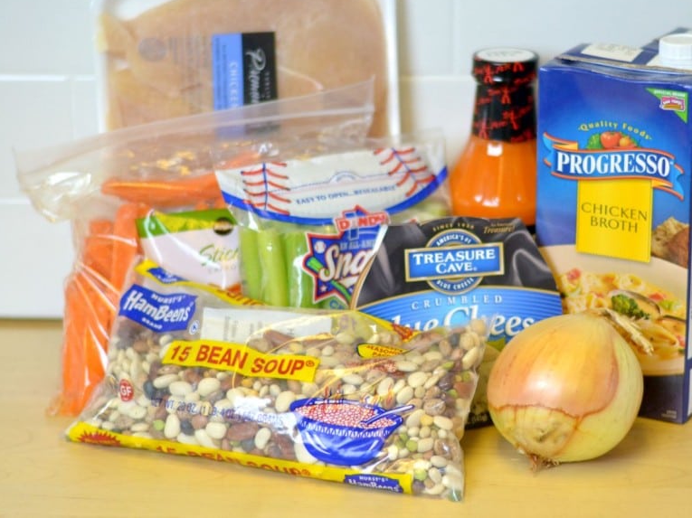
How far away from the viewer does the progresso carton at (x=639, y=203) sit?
94.0 centimetres
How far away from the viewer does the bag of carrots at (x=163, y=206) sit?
102.4 centimetres
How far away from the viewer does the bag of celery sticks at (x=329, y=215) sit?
102.1 centimetres
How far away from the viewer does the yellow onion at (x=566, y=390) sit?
90.6 centimetres
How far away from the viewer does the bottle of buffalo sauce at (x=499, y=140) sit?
100.7 centimetres
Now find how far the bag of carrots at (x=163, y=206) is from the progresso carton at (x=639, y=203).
28.2 centimetres
